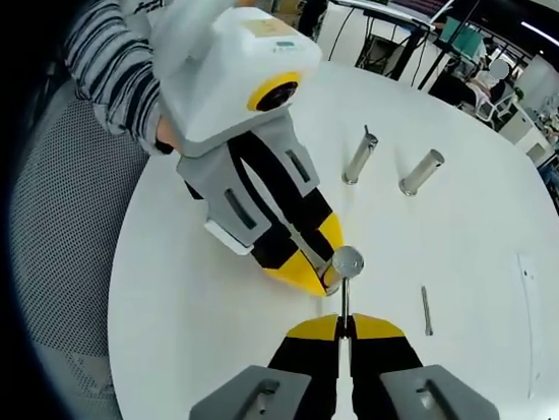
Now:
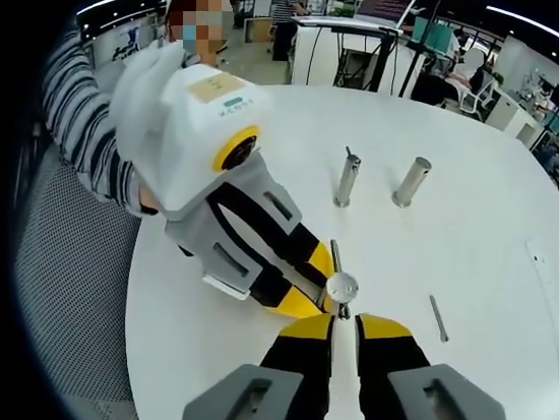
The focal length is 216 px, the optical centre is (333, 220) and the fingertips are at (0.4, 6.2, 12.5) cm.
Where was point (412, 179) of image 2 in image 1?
[422, 169]
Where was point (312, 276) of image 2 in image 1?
[317, 246]
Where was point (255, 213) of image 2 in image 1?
[274, 168]
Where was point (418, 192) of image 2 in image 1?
[425, 184]
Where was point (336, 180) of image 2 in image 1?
[349, 157]
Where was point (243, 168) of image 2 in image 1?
[271, 120]
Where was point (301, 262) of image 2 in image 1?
[311, 228]
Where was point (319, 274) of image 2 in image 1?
[327, 244]
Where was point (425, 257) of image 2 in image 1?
[423, 248]
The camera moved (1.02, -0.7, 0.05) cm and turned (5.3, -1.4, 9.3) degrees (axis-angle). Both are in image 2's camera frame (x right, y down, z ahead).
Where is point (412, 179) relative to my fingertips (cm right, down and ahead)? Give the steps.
Same point in image 1: (422, 169)
Lens distortion: small
Corrected for the turn = (422, 169) rotated by (-5.3, 1.4, -9.3) degrees = (419, 175)
Shift in x = 419 - 412 = 7 px, too small to triangulate
Depth by eye: about 22.1 cm
Right of the camera: about 8.6 cm
Down from the camera: about -4.5 cm
Offset = (right, down, depth) - fingertips = (8.6, -4.5, 22.1) - (0.4, 6.2, 12.5) = (8.2, -10.7, 9.6) cm
Between the fingers? no
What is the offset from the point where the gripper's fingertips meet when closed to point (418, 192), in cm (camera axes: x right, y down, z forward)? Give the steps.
Same point in image 1: (425, 184)
Lens distortion: small
Corrected for the turn = (425, 184) rotated by (-5.3, 1.4, -9.3) degrees = (424, 189)
Shift in x = 424 - 418 = 6 px, too small to triangulate
Depth by eye: about 27.3 cm
Right of the camera: about 11.4 cm
Down from the camera: about -3.7 cm
Offset = (right, down, depth) - fingertips = (11.4, -3.7, 27.3) - (0.4, 6.2, 12.5) = (11.0, -9.9, 14.8) cm
Between the fingers? no
